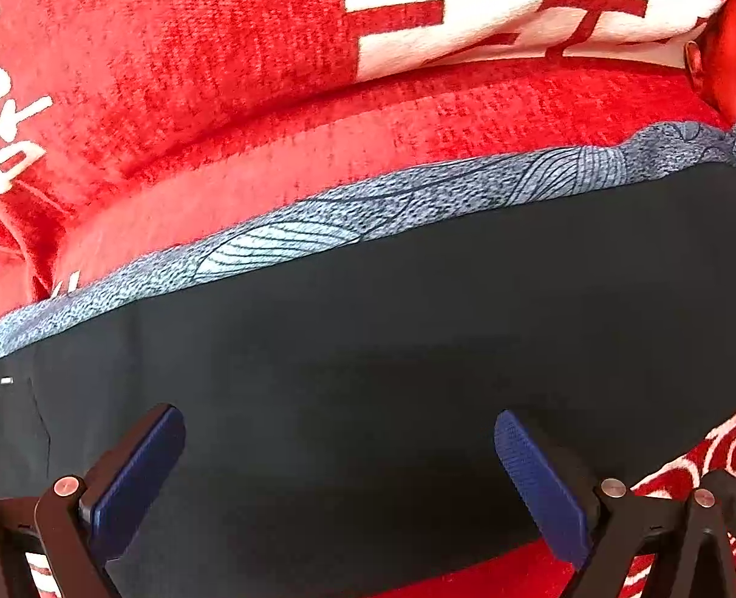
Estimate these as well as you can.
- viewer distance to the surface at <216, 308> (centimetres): 18.0
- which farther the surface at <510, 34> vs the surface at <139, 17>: surface at <510, 34>
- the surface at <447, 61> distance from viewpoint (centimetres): 23.1
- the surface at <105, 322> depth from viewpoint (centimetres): 19.2
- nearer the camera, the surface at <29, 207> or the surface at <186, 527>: surface at <186, 527>
